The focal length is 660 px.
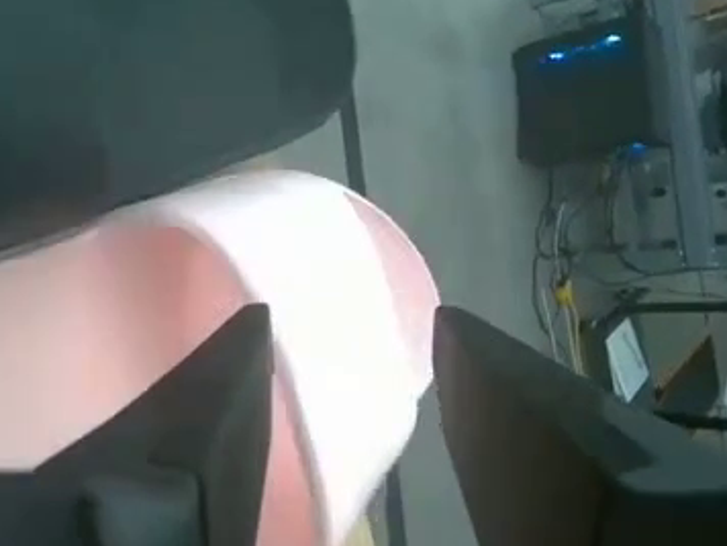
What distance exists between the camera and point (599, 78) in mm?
2703

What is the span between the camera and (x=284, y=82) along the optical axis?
19.0cm

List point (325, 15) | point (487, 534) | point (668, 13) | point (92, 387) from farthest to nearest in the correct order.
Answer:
point (668, 13) → point (325, 15) → point (92, 387) → point (487, 534)

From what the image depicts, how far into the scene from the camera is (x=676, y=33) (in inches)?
107.19

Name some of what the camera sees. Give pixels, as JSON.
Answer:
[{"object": "pink slide", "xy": [299, 299]}]

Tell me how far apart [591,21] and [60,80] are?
118.96 inches

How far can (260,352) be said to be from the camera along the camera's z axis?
9.2cm

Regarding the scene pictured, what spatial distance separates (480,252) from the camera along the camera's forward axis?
8.273ft

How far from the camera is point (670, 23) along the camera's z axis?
2.719 meters

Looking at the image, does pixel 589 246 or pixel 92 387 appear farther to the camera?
pixel 589 246

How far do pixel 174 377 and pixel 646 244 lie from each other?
327.3cm

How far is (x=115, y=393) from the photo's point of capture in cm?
18.0

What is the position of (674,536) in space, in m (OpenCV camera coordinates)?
(0.023, 0.020, 0.056)

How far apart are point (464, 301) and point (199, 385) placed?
7.768 ft

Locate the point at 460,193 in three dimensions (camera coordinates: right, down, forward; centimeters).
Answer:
(33.3, -28.4, 242.3)

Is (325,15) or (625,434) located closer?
(625,434)

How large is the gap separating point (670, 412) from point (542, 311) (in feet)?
3.866

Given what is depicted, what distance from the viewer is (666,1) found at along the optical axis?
272.9cm
